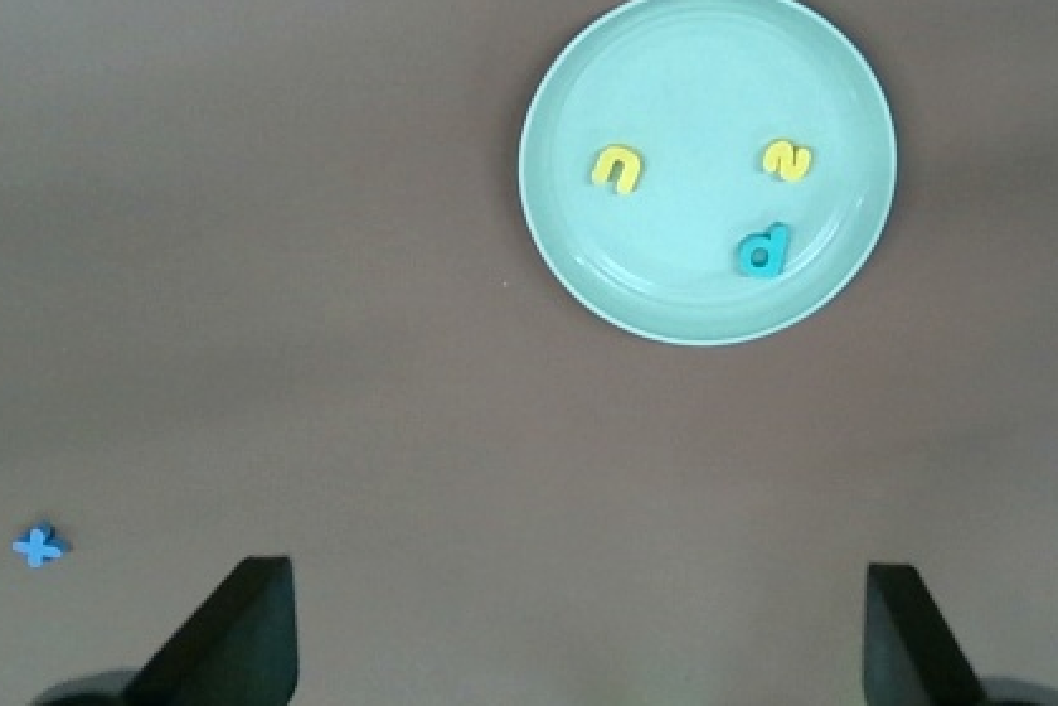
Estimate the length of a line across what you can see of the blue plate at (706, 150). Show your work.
Physical size ≈ 19.8 cm
Edge pixels: (520, 163), (895, 163)
Apparent size = 895 − 520 = 375 px
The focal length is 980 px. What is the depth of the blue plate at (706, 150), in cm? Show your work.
Distance from the camera = focal length × physical size ÷ apparent size = 980 × 19.8 ÷ 375 = 51.7 cm
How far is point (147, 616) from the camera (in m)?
0.637
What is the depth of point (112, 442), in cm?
59.2
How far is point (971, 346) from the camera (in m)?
0.576
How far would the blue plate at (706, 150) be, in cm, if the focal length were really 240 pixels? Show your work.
Distance from the camera = focal length × physical size ÷ apparent size = 240 × 19.8 ÷ 375 = 12.7 cm
